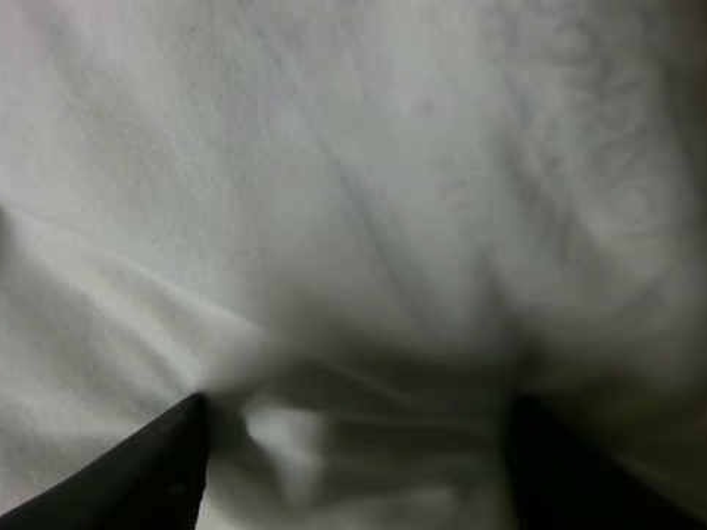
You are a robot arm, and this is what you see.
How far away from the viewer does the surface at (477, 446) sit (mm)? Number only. 95
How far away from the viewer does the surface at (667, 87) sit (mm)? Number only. 79
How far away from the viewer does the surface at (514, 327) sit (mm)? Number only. 89
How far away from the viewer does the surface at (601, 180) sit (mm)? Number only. 82
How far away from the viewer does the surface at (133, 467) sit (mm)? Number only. 67
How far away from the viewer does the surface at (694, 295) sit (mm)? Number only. 81
